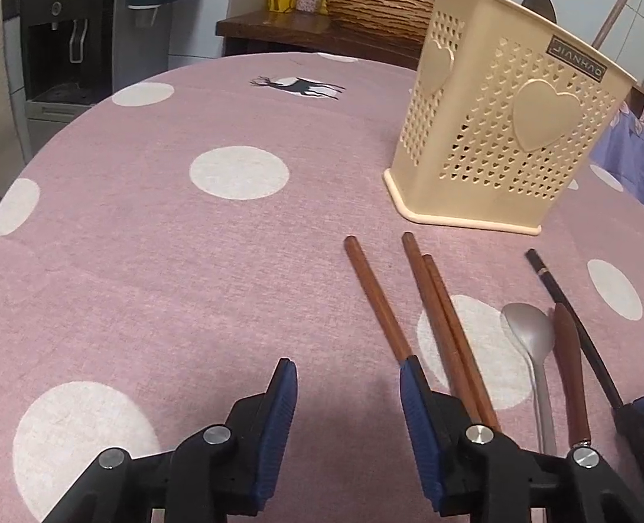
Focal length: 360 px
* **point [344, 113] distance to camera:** 35.1 centimetres
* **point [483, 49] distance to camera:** 14.9 centimetres
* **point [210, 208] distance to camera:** 21.1 centimetres
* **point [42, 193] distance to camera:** 19.7 centimetres
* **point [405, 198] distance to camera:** 24.0 centimetres
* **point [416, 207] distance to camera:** 23.3 centimetres
